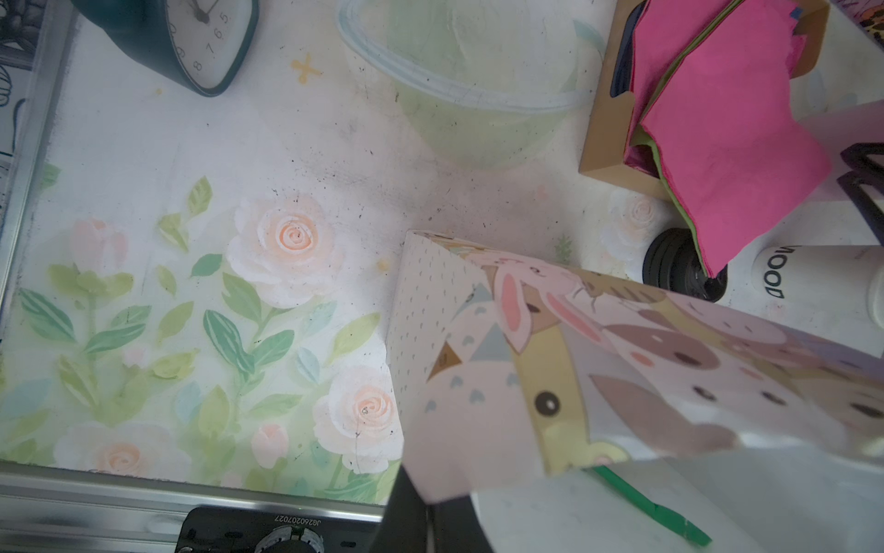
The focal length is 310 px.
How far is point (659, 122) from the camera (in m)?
0.297
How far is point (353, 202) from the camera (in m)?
0.284
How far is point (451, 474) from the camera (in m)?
0.070
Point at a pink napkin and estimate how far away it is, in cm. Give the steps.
Position in the image: (744, 164)
Endpoints: (706, 38), (785, 215)
Span in pixels = √((785 − 706)² + (215 − 38)²) = 194 px
Physical span ≈ 20.0 cm
Depth = focal length × physical span ÷ span in pixels = 310 × 20.0 ÷ 194 = 32.0 cm
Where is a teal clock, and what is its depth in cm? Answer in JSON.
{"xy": [189, 39], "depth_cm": 20.2}
